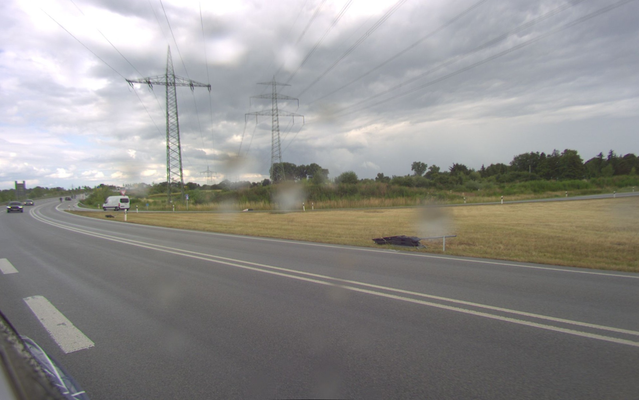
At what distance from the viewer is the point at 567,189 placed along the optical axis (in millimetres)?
73144

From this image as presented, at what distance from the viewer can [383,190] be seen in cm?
6040

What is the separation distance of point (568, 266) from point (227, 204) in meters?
57.1

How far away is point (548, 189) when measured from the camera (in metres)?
71.3

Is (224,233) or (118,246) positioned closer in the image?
(118,246)

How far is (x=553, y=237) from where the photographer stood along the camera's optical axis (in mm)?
12046

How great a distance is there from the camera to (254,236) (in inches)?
607

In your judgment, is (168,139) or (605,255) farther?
(168,139)

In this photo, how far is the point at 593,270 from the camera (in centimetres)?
676

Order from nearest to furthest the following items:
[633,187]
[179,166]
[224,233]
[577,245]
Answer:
1. [577,245]
2. [224,233]
3. [179,166]
4. [633,187]

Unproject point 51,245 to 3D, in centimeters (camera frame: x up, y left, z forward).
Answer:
(-175, 1017, 1285)

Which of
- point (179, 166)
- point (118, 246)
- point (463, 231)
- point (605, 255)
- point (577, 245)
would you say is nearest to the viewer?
point (605, 255)

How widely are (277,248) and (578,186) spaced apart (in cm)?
9184

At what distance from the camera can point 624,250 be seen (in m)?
9.34

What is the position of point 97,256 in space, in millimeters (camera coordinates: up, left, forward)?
(-1660, 6463, 9861)

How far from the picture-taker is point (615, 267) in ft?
23.2

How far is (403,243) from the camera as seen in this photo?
10656mm

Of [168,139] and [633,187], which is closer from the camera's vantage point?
[168,139]

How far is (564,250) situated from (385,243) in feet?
17.2

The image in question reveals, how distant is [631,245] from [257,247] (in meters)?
11.5

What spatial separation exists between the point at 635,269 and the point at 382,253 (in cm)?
539

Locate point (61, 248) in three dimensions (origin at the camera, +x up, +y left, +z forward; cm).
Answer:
(-171, 902, 1184)

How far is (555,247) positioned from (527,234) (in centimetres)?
260
